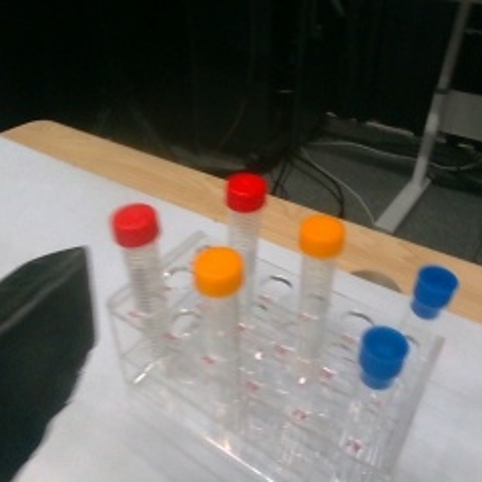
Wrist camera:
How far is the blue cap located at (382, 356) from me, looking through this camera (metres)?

Somewhere near 0.147 metres.

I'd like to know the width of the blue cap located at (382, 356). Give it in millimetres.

Close to 14 millimetres.

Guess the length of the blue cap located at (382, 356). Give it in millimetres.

22 millimetres.

